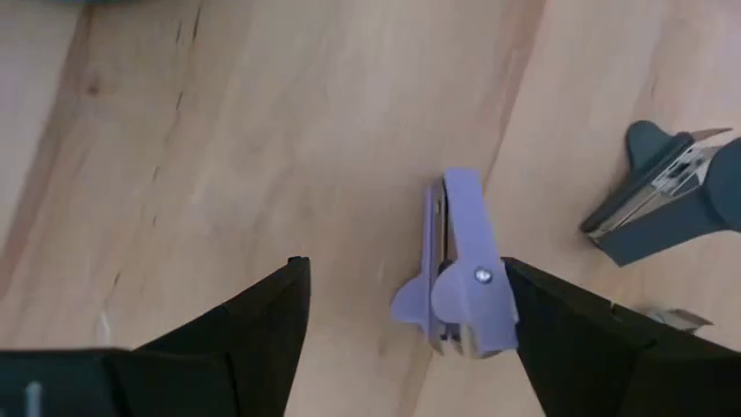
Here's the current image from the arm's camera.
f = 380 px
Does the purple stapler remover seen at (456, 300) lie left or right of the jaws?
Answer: Confirmed: right.
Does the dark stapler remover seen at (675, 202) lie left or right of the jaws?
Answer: Confirmed: right.
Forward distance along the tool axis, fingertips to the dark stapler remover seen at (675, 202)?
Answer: 8 millimetres or so.
